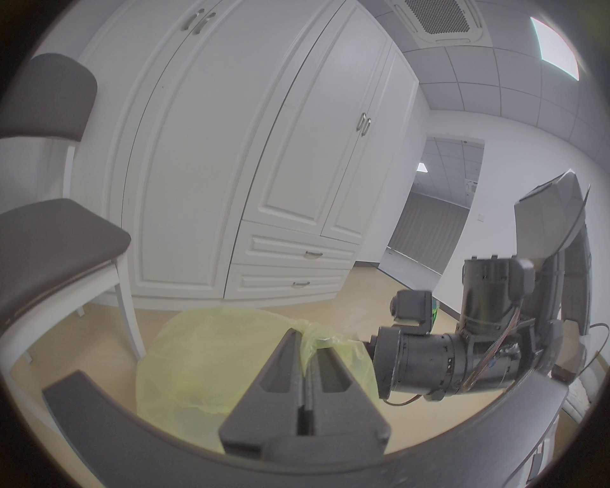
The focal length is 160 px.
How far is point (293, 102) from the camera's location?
1.556 feet

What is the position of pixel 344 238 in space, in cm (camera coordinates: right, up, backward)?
(23.1, 3.5, -93.7)

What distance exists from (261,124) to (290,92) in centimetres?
16.9

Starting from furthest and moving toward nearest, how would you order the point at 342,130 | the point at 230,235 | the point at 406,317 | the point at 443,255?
the point at 443,255
the point at 342,130
the point at 230,235
the point at 406,317

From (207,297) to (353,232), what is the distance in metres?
0.829

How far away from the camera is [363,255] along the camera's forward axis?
86.95 inches

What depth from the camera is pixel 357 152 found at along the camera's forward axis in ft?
2.379

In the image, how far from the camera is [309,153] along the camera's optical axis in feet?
1.975

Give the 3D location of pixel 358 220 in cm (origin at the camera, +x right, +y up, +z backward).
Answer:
(31.5, 14.1, -94.1)

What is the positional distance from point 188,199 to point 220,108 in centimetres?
30.0

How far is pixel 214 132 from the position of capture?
0.399 metres

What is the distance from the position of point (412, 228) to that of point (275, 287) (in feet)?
22.082

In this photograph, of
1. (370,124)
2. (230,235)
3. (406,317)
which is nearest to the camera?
(406,317)

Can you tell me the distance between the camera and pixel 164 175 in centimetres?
37.1

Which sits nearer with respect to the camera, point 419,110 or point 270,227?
point 270,227

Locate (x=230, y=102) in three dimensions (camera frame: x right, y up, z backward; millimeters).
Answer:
(-227, 436, -378)

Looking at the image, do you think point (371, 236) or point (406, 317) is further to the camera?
point (371, 236)

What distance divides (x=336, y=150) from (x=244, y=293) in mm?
764

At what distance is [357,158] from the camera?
740 millimetres

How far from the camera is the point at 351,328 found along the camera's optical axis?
907 millimetres

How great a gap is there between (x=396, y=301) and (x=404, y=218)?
7163mm

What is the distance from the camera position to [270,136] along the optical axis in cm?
49.7

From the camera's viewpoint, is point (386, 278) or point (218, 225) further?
point (386, 278)
